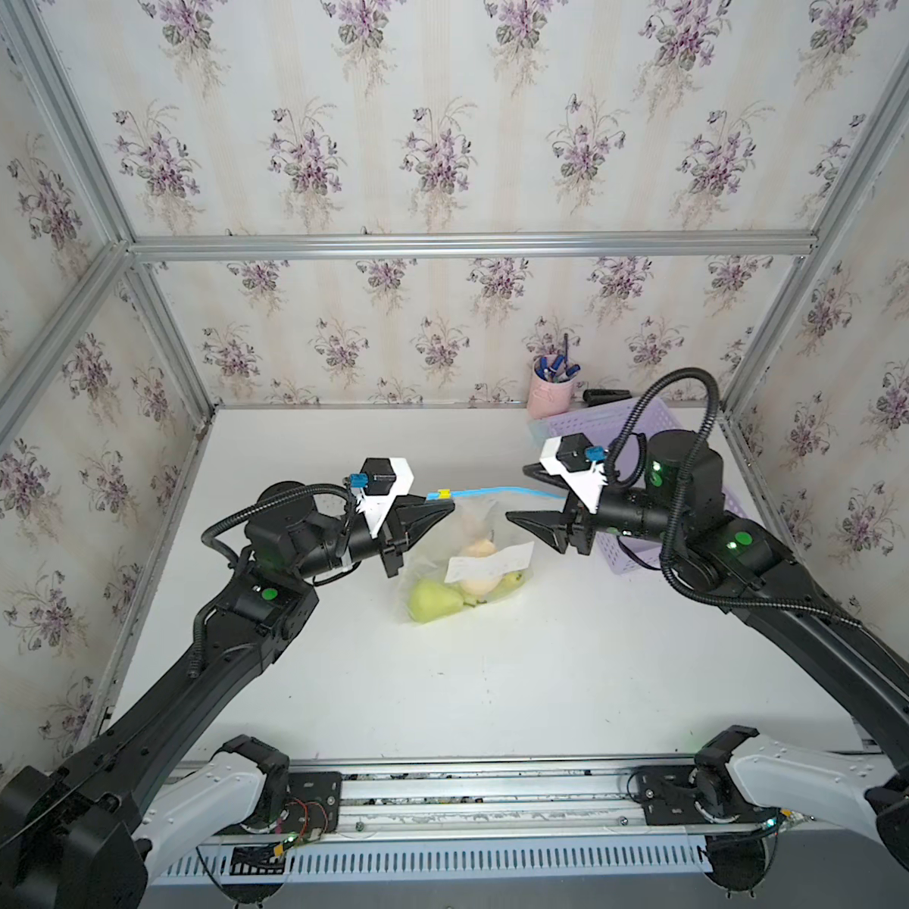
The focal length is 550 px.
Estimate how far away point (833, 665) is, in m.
0.456
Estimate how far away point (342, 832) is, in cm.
73.1
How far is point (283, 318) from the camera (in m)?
1.099
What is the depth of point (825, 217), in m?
0.936
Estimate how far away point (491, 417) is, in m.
1.251
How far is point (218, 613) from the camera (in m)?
0.541
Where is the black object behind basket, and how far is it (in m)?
(591, 397), 1.249 m
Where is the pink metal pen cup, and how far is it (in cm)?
(545, 398), 115.0 cm
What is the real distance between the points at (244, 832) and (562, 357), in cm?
97.3
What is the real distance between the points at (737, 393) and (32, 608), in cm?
134.3
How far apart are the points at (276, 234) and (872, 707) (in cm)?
101.3
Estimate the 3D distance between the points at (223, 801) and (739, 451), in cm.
112.8
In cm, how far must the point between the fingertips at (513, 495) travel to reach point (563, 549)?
9.4
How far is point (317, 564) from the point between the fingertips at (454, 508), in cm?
16.9
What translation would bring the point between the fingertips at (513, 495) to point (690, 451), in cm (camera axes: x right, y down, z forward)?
15.7, -5.2, -13.9
